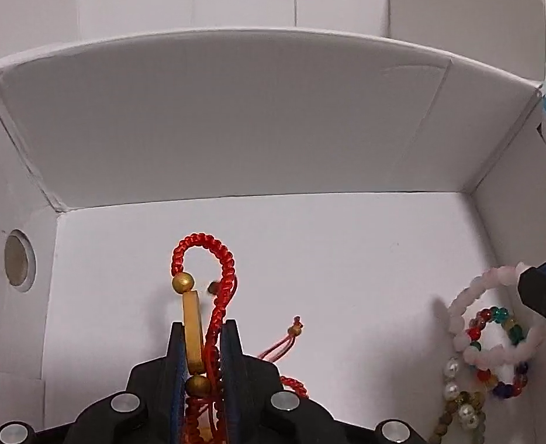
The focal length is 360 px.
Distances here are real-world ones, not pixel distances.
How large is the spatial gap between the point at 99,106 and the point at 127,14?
22.5 cm

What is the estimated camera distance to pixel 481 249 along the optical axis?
0.828 feet

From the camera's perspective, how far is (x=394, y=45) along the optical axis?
15.9 centimetres

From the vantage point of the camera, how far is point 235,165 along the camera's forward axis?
0.697ft

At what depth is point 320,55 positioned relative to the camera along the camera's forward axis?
6.26 inches

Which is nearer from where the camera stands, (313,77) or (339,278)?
(313,77)

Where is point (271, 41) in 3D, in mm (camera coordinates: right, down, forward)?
(3, -81, 148)

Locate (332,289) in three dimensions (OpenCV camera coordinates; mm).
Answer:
(37, 40, 215)

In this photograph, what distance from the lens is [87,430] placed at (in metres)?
0.05

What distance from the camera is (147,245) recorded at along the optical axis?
0.689 feet

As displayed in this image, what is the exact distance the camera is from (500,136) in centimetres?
22.3

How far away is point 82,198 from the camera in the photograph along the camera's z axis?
0.21 m

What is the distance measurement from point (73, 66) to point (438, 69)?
0.18 meters

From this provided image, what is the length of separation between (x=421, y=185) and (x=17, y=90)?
269 millimetres

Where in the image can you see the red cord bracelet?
(202, 275)

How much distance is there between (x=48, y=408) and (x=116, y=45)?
0.620ft

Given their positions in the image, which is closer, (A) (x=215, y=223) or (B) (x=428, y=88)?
(B) (x=428, y=88)

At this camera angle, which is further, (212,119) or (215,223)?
(215,223)
